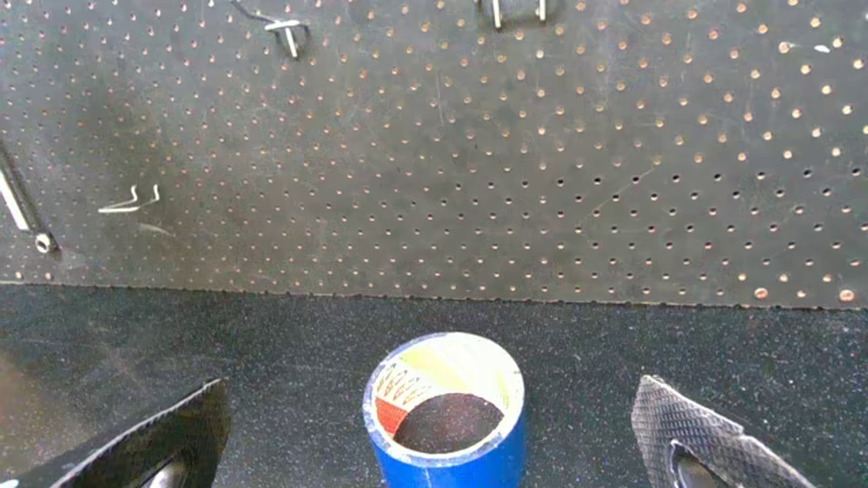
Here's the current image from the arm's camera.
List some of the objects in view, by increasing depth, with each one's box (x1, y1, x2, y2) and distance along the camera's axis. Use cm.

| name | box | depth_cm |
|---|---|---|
| blue cylindrical container | [362, 332, 526, 488] | 27.8 |
| black pegboard | [0, 0, 868, 306] | 31.0 |
| metal pegboard hook | [231, 0, 311, 60] | 33.5 |

